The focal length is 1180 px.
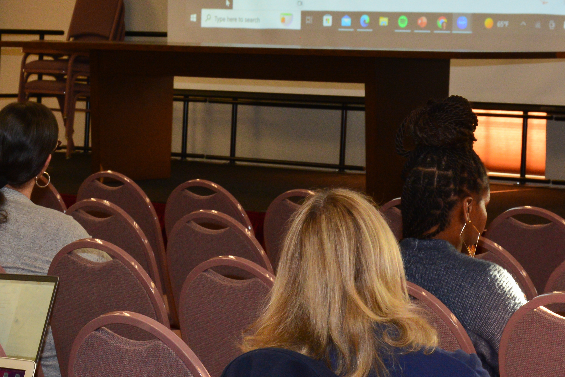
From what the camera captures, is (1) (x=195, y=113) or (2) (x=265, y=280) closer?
(2) (x=265, y=280)

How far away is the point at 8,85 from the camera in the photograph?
370 inches

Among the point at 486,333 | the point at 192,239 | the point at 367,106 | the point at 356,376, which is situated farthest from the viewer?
the point at 367,106

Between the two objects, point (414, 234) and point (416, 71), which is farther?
point (416, 71)

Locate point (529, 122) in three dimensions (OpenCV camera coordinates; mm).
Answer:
(1633, -443, 7958)

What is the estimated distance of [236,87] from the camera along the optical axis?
865cm

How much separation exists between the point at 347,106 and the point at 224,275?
487 cm

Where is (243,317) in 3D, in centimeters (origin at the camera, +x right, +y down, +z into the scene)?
(-9, 28, 257)

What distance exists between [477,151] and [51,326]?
572cm

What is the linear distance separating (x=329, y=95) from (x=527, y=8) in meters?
1.98

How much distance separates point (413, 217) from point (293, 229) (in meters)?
0.71

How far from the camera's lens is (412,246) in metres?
2.37

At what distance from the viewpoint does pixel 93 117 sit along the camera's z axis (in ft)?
22.1

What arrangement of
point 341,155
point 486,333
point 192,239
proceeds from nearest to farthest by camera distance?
point 486,333 < point 192,239 < point 341,155

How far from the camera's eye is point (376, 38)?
23.2 feet

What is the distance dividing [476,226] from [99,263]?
34.4 inches

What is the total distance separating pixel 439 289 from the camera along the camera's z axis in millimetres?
2315

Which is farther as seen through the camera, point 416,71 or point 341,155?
point 341,155

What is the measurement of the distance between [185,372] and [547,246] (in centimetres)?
211

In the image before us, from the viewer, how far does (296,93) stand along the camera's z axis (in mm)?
8411

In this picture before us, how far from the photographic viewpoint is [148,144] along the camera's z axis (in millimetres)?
7148

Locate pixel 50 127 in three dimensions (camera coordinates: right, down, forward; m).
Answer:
(-0.65, -0.17, 3.26)

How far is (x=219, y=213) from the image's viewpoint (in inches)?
133
